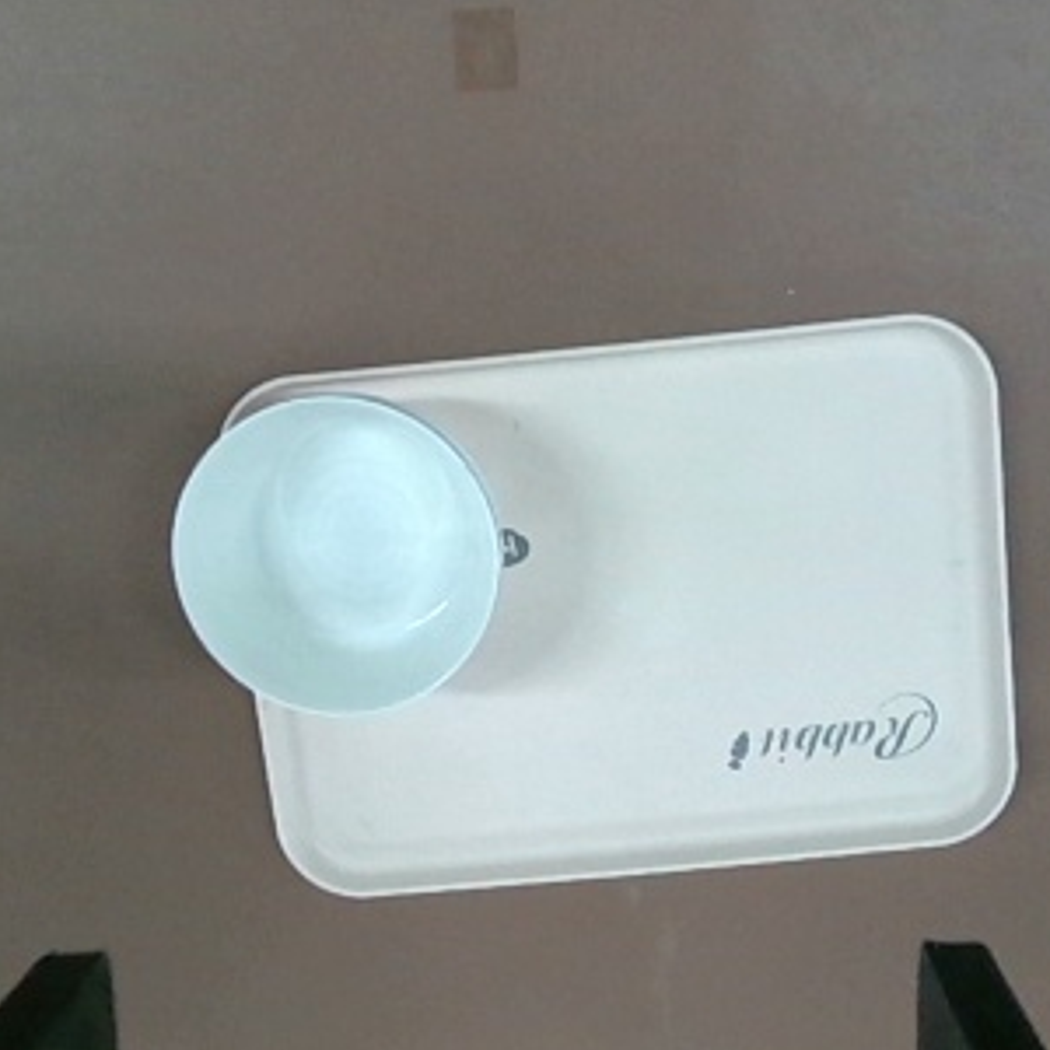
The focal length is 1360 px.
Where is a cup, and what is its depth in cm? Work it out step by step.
Location: (337, 558)
Endpoints: (173, 554), (502, 554)
Apparent span = 502 - 173 = 329 px
Actual span: about 11.9 cm
Distance from the camera = focal length * actual span / apparent span = 1360 * 11.9 / 329 = 49.2 cm
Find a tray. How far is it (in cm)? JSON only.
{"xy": [775, 589], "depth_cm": 54.7}
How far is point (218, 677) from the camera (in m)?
0.559
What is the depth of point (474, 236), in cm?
52.5
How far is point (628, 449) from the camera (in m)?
0.537
